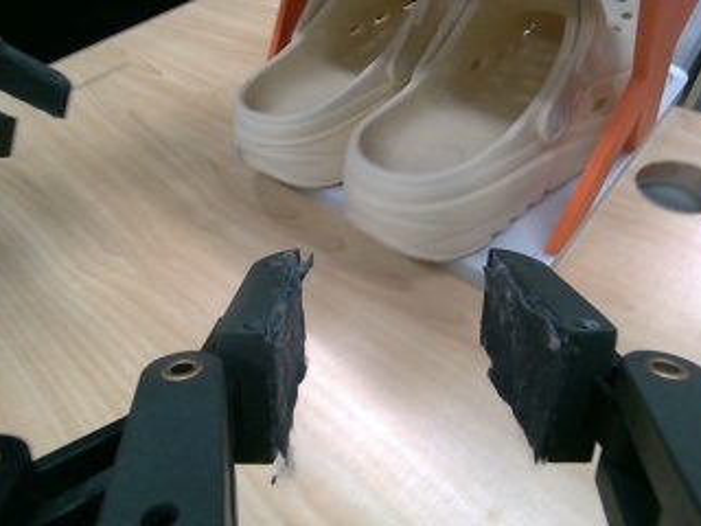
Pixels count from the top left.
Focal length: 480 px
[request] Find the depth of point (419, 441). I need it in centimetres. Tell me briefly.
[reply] Point (419, 441) appears at a camera distance of 20.6 centimetres.
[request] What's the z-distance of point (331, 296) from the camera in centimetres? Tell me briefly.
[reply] The depth of point (331, 296) is 26.2 centimetres.
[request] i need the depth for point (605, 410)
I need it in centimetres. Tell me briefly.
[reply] Relative to the camera, point (605, 410) sits at a depth of 7.1 centimetres.
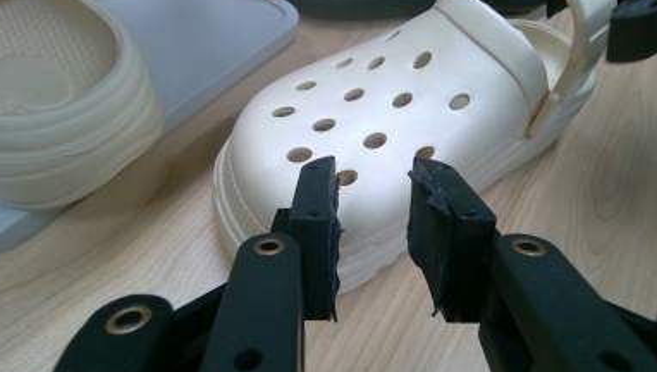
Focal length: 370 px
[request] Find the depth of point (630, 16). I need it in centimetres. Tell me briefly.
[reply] Point (630, 16) appears at a camera distance of 12.8 centimetres.
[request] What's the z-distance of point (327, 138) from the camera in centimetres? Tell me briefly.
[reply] The depth of point (327, 138) is 14.1 centimetres.
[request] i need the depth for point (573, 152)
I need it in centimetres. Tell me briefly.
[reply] Relative to the camera, point (573, 152) sits at a depth of 26.9 centimetres.
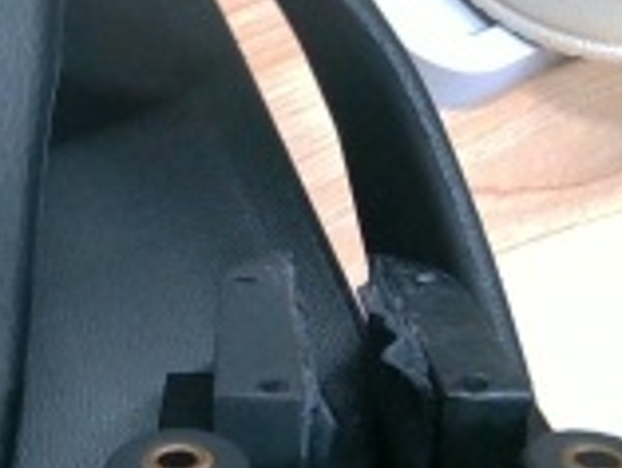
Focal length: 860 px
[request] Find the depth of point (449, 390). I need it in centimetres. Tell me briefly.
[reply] Point (449, 390) appears at a camera distance of 7.7 centimetres.
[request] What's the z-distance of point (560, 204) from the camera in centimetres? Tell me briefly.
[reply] The depth of point (560, 204) is 19.0 centimetres.
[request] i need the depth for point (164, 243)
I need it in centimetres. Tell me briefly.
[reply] Relative to the camera, point (164, 243) sits at a depth of 11.9 centimetres.
